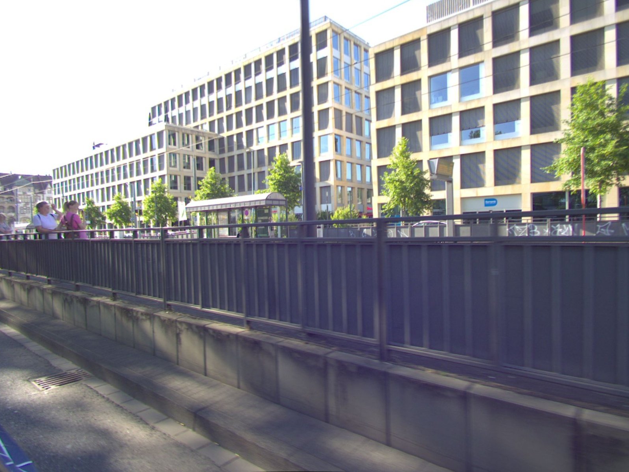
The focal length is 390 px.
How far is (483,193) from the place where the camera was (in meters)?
33.7

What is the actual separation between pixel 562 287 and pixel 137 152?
8059cm

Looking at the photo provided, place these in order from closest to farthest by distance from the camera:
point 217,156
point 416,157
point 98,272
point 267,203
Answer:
point 98,272, point 267,203, point 416,157, point 217,156

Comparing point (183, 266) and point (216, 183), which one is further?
point (216, 183)

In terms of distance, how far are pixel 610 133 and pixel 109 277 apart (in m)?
27.3

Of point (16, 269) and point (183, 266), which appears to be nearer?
point (183, 266)

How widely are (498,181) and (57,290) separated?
33579mm

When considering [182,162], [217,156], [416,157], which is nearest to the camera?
[416,157]

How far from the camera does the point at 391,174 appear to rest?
129 feet

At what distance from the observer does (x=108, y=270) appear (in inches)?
211

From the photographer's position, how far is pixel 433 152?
36.3m

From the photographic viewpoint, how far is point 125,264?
4964 mm

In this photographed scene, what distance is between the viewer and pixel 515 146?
105 ft

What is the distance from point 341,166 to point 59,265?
54451mm

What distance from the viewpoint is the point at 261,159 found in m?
67.1

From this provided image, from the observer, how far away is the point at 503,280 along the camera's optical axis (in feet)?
7.01

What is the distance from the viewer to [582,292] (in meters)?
1.92

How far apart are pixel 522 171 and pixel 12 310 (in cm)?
3373

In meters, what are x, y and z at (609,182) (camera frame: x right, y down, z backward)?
(18.15, -3.21, -24.74)

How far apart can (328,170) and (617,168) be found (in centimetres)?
3890

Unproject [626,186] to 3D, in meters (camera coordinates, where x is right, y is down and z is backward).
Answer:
(21.74, -3.34, -27.98)

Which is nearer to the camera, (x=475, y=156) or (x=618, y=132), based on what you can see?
(x=618, y=132)

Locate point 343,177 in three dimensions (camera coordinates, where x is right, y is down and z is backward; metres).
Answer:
(4.30, -8.50, -59.33)
